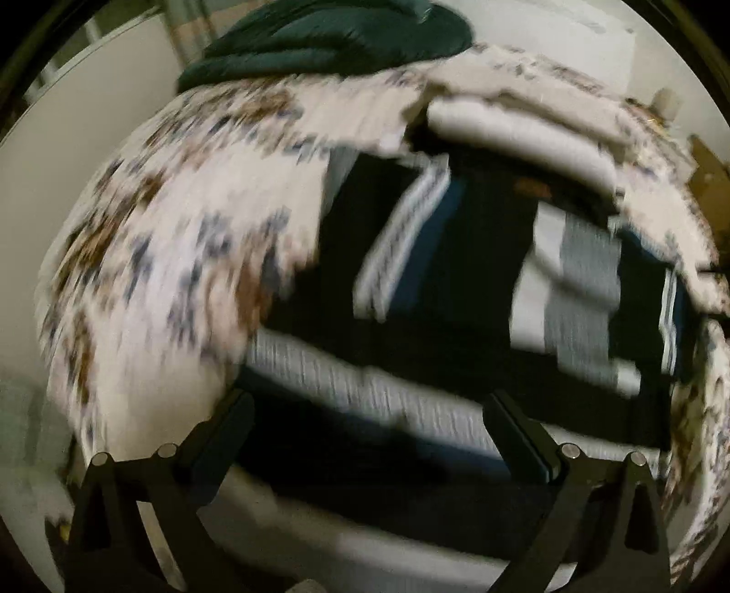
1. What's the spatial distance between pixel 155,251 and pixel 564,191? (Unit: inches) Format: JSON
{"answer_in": 20.7}
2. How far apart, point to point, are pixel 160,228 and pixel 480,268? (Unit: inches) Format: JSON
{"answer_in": 16.2}
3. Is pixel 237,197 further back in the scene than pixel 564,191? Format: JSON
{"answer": true}
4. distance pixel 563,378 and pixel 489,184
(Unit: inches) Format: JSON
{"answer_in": 8.1}
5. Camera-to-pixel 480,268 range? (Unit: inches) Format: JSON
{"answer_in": 8.4}
